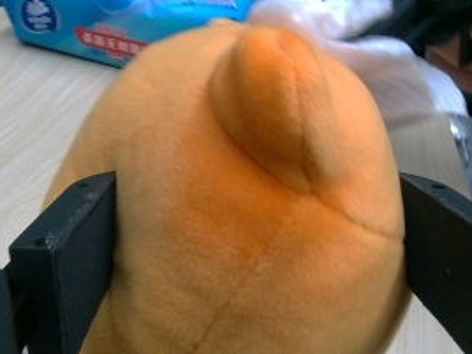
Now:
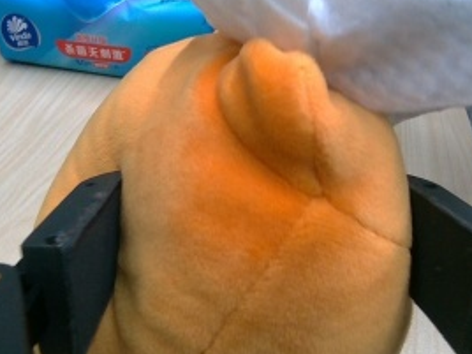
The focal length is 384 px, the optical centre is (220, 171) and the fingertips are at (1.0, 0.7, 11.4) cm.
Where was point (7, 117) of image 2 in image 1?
[20, 96]
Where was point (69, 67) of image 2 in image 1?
[83, 56]
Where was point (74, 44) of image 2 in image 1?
[93, 34]
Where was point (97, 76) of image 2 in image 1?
[110, 67]
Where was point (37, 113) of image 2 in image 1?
[51, 96]
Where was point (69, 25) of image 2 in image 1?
[91, 14]
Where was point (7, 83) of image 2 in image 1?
[20, 64]
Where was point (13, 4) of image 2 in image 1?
out of view
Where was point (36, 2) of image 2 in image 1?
out of view
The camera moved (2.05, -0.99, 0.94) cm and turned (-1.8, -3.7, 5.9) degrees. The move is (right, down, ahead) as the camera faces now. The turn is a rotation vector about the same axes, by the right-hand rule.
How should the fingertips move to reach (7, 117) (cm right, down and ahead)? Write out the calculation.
Same point in image 1: (20, 96)
Lens distortion: small
Corrected for the turn = (20, 96) rotated by (1.8, 3.7, -5.9) degrees = (42, 105)
Shift in x = 42 - 7 = 35 px
Pixels from centre = 42 - 220 = -178 px
Depth = (focal length · move right - pixels from centre · move ahead) / shift = (384 · 2.05 - (-178) · 0.94) / 35 = (787.2 - (-167.32)) / 35 = 954.52 / 35 = 27.3 cm
Right of the camera = (x - centre x) · depth / focal length = (7 - 220) · 27.3 / 384 = -15.1 cm
Down from the camera = (y - centre y) · depth / focal length = (117 - 171) · 27.3 / 384 = -3.8 cm
Offset = (right, down, depth) - fingertips = (-15.1, -3.8, 27.3) - (1.0, 0.7, 11.4) = (-16.1, -4.5, 15.9) cm
Would the fingertips close on that exact spot? no
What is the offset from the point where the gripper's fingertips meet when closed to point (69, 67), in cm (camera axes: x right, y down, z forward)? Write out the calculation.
Same point in image 1: (83, 56)
Lens distortion: small
Corrected for the turn = (83, 56) rotated by (1.8, 3.7, -5.9) degrees = (98, 59)
Shift in x = 98 - 69 = 29 px
Pixels from centre = 98 - 220 = -122 px
Depth = (focal length · move right - pixels from centre · move ahead) / shift = (384 · 2.05 - (-122) · 0.94) / 29 = (787.2 - (-114.68)) / 29 = 901.88 / 29 = 31.1 cm
Right of the camera = (x - centre x) · depth / focal length = (69 - 220) · 31.1 / 384 = -12.2 cm
Down from the camera = (y - centre y) · depth / focal length = (67 - 171) · 31.1 / 384 = -8.4 cm
Offset = (right, down, depth) - fingertips = (-12.2, -8.4, 31.1) - (1.0, 0.7, 11.4) = (-13.2, -9.1, 19.7) cm
Would the fingertips close on that exact spot? no
